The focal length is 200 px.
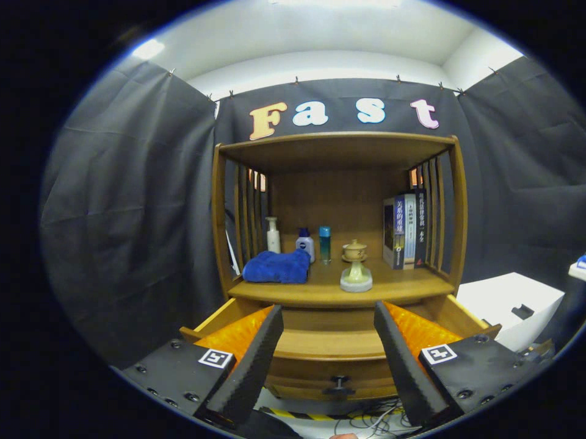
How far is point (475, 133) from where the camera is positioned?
87.5 centimetres

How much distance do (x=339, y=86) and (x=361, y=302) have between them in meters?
1.554

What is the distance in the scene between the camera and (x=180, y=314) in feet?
2.823

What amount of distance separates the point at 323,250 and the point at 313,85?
4.591 ft

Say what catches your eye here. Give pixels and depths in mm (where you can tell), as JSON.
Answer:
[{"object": "drawer knob", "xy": [339, 385]}, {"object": "stand", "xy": [356, 267], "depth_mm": 435}, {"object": "wooden cabinet", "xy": [336, 244], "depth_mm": 733}, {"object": "blue towel", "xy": [278, 267], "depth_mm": 485}, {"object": "blue cap", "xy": [304, 233], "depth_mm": 685}, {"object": "white box", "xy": [509, 305]}]

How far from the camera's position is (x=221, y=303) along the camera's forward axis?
1204 mm

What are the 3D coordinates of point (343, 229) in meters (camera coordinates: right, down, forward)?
(0.188, 0.043, 0.723)

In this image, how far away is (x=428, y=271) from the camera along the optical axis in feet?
1.508

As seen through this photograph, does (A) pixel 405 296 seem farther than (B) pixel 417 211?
No

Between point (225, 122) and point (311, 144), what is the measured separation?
4.197ft

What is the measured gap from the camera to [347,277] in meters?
0.434

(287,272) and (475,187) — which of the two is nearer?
(287,272)

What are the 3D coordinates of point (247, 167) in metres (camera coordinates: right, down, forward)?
(-0.145, -0.181, 0.590)

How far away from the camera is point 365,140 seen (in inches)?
15.19

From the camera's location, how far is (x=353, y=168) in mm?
669

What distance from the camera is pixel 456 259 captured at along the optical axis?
32.2 centimetres

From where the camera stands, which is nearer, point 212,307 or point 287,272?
point 287,272

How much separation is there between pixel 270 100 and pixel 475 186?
5.382 feet
